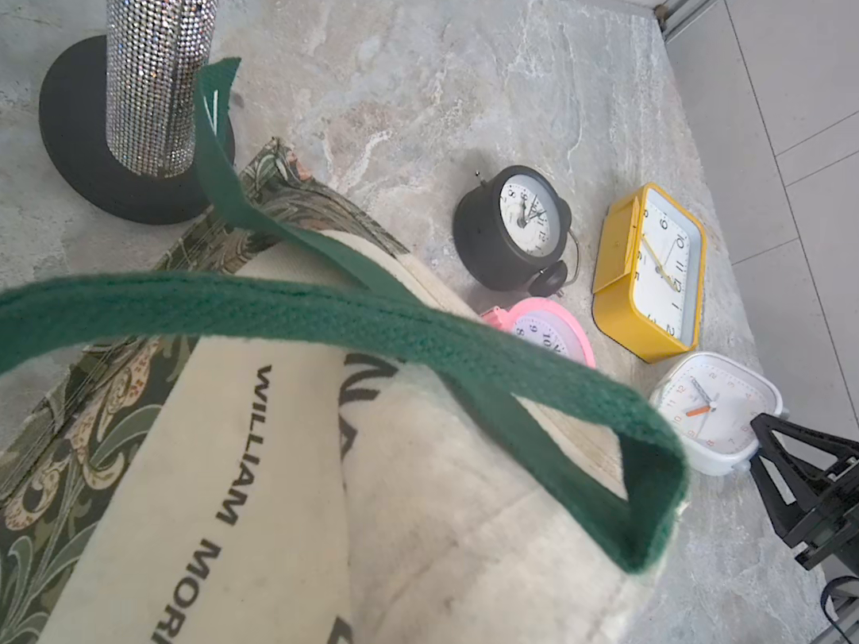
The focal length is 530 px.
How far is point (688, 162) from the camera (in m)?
0.643
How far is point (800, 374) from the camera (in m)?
0.635
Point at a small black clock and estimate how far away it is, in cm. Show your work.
Pixel: (509, 216)
Edge pixels: (453, 225), (568, 233)
Size in pixels = sqrt((568 - 453)^2 + (233 - 225)^2) = 115 px
Real size: about 9.7 cm
Distance = focal length * real size / size in pixels = 530 * 9.7 / 115 = 44.7 cm
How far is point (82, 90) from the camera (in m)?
0.315
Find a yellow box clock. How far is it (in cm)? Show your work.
Pixel: (647, 289)
Edge pixels: (644, 359), (654, 184)
Size in pixels = sqrt((654 - 644)^2 + (359 - 184)^2) = 175 px
Real size: about 16.2 cm
Distance = focal length * real size / size in pixels = 530 * 16.2 / 175 = 49.1 cm
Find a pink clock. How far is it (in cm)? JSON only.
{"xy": [536, 318], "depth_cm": 43.3}
